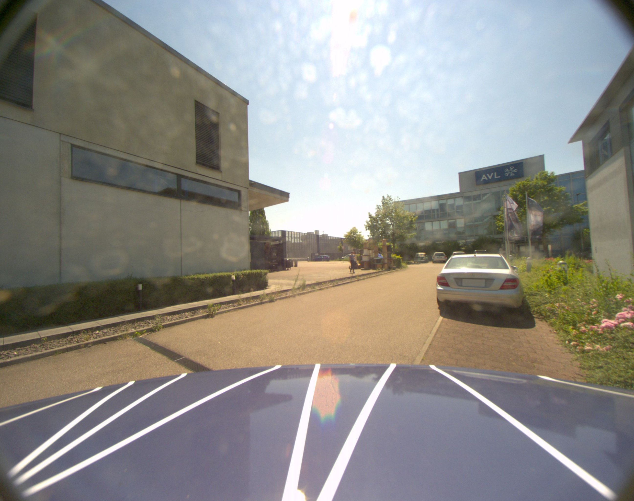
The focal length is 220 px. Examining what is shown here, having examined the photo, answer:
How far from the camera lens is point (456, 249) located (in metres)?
33.8

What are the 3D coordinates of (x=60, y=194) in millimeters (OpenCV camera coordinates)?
(-6756, -1517, 5831)

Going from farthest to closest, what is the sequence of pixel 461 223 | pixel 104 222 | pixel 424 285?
pixel 461 223, pixel 424 285, pixel 104 222

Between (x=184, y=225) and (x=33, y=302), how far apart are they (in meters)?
4.34

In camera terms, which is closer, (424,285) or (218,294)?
(218,294)

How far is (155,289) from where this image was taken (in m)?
6.40

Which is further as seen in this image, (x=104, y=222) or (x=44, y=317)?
(x=104, y=222)

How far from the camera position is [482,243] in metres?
32.2

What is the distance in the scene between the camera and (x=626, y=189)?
10.5 m

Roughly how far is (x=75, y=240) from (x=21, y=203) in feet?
3.94

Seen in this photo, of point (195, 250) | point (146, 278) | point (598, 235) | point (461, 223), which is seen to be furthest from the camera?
point (461, 223)

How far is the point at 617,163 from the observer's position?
36.5 feet

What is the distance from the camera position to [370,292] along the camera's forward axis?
9.70m

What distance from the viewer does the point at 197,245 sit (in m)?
8.66

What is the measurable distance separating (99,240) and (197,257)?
9.29 feet

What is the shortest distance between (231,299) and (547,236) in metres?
42.5

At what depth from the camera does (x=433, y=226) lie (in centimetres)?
3902

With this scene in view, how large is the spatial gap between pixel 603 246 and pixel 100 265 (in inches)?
950

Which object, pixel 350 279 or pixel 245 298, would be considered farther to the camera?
pixel 350 279

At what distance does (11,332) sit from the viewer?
14.6ft

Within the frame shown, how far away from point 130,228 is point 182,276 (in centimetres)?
221

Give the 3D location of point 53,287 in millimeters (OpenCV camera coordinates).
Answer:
(-6746, 888, 5682)

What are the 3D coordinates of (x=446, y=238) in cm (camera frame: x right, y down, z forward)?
(2178, -244, 3795)
